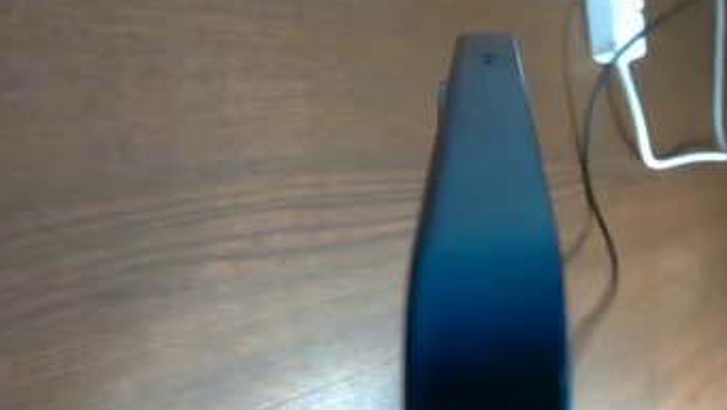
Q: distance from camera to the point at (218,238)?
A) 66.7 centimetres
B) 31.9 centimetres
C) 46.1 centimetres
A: B
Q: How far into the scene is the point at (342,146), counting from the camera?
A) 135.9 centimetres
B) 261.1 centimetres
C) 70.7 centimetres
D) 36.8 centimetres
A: D
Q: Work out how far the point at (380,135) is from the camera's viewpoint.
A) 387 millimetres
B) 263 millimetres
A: A
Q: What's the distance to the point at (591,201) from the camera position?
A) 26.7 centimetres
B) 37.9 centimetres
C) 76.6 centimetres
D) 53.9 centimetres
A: D
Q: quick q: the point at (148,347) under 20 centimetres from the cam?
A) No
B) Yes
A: A
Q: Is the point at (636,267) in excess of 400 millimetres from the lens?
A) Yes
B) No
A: A
